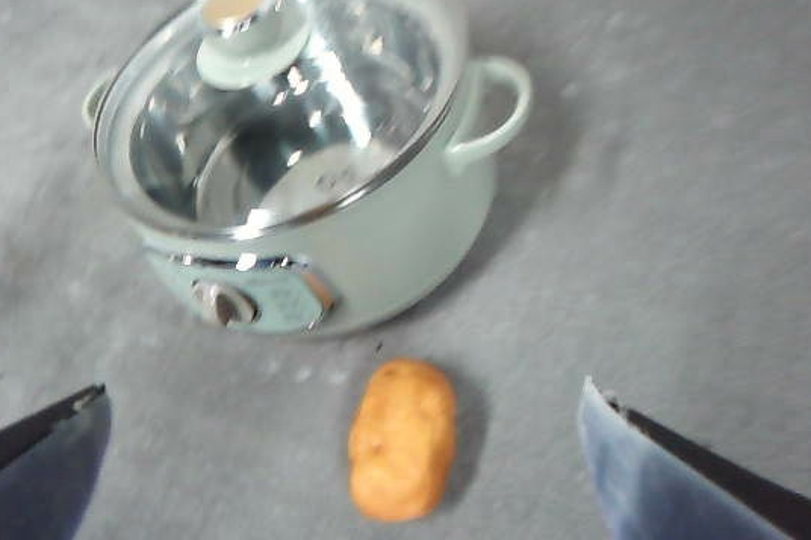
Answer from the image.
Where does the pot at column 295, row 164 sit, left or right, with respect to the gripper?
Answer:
Left, judging by the image.
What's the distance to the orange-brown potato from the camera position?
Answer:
36.2 cm, roughly.
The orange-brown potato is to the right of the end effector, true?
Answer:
Yes
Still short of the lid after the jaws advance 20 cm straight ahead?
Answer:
Yes
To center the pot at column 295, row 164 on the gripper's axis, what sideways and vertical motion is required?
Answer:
It's 5.0 cm to the left and 4.2 cm down in the gripper's frame.
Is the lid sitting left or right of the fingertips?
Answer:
Pretty sure it's left.
